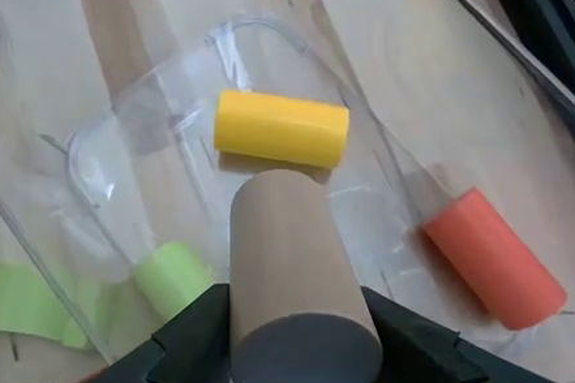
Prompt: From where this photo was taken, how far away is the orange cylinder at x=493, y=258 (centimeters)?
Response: 18.0 centimeters.

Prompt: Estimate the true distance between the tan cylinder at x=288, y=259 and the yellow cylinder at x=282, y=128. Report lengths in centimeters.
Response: 11.4 centimeters.

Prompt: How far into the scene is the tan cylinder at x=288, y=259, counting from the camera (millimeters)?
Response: 92 millimeters.

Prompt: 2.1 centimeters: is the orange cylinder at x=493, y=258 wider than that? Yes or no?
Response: Yes.

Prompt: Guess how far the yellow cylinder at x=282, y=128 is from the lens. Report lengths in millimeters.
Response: 192 millimeters.

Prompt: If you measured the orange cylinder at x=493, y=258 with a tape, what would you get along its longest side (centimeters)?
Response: 6.2 centimeters.

